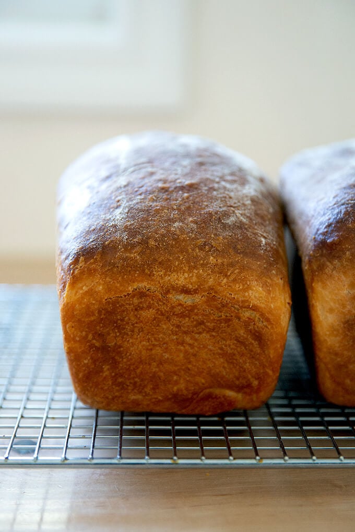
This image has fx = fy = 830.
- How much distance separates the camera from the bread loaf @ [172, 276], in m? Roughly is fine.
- 0.40 m
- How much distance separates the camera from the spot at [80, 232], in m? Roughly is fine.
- 0.42 m
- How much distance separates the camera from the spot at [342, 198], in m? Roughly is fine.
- 0.43 m
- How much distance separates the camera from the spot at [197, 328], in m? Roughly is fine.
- 0.41 m
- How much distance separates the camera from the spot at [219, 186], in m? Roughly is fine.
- 0.44 m
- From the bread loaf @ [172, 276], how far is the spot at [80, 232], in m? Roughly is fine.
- 0.05 m
